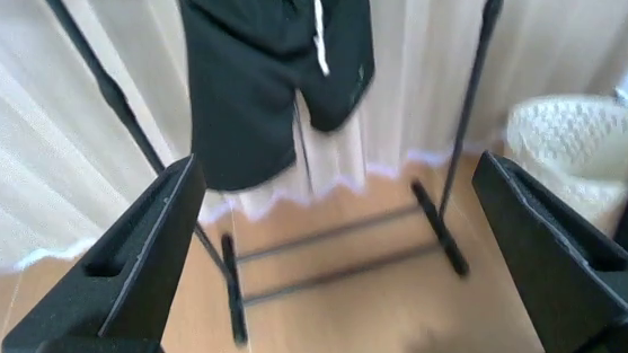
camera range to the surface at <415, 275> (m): 1.25
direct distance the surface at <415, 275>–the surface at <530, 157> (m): 0.53
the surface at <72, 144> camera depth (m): 1.13
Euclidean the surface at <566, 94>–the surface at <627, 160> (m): 0.36
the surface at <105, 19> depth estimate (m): 0.88
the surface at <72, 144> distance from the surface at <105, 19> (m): 0.45
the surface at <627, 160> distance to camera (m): 1.21
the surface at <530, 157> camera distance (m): 1.09
